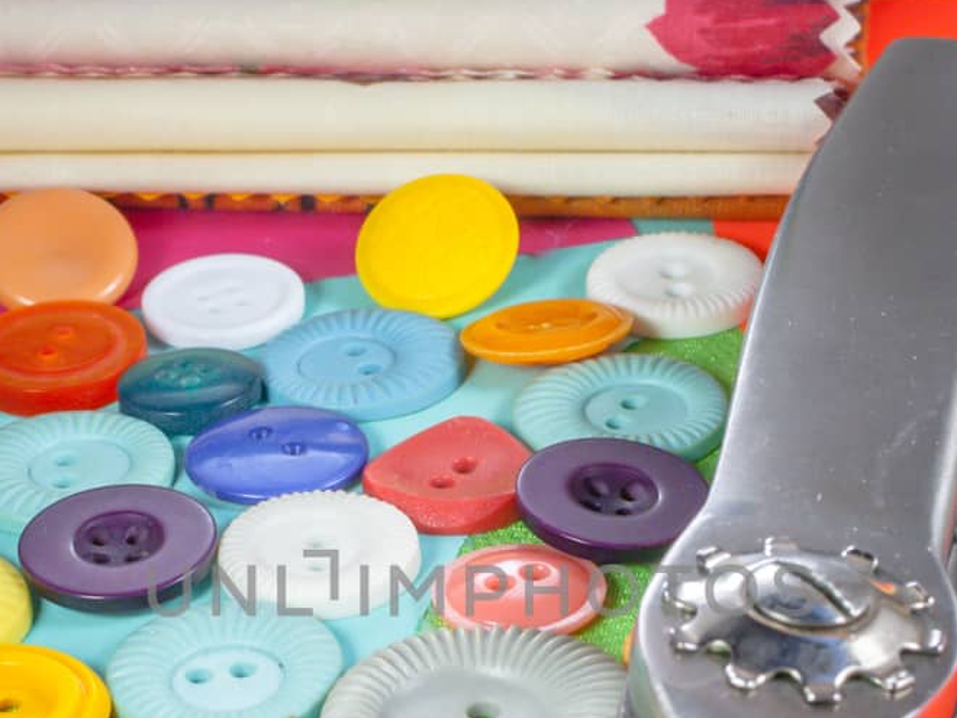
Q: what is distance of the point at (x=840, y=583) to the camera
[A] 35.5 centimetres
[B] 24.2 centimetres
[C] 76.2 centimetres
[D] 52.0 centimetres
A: B
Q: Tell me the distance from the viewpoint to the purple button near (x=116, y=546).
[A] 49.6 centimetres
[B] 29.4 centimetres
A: B
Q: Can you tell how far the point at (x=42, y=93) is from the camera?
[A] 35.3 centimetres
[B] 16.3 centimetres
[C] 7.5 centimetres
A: A
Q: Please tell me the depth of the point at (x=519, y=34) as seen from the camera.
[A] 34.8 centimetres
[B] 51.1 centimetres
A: A
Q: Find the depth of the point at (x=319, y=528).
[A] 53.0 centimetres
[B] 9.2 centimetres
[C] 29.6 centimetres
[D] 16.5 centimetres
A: C
